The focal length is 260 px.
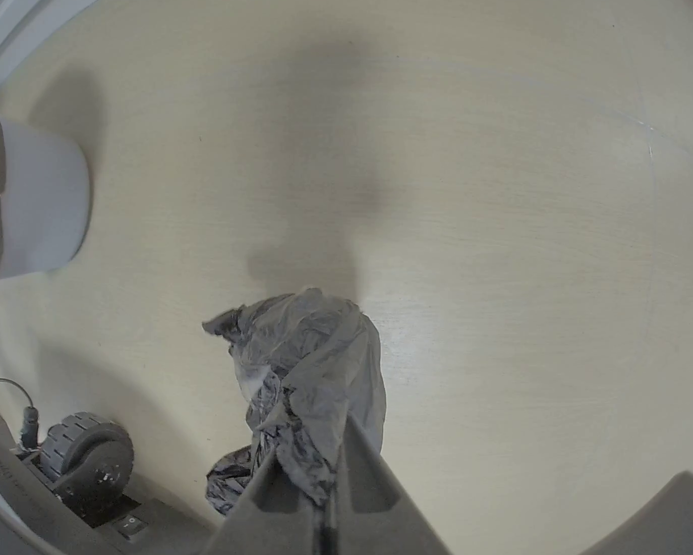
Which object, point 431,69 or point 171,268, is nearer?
point 431,69

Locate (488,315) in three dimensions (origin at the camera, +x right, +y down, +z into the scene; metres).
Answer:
(0.126, 0.033, 0.217)

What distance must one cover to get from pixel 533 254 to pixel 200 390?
356 mm

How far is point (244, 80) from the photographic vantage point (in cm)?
19.6

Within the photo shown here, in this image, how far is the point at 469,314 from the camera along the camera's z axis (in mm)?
218

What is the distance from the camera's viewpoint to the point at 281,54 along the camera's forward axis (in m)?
0.191

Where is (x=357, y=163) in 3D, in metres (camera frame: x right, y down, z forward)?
(0.011, -0.093, 0.205)

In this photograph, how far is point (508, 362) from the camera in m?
0.222

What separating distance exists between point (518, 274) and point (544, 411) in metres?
0.158

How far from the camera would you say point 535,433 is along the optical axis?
231 mm

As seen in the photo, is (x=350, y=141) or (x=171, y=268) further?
(x=171, y=268)

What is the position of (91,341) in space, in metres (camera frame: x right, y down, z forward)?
(-0.342, 0.089, 0.250)

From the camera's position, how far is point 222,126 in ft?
0.671

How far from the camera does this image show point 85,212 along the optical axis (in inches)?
8.80

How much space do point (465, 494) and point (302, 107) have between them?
17.43 inches

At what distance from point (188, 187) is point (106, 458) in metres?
0.386

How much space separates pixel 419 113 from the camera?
0.641 feet

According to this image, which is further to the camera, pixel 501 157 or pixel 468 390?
pixel 468 390

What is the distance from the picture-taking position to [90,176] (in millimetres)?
221

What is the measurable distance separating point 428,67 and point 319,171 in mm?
137

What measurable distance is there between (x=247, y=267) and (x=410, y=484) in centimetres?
29.1
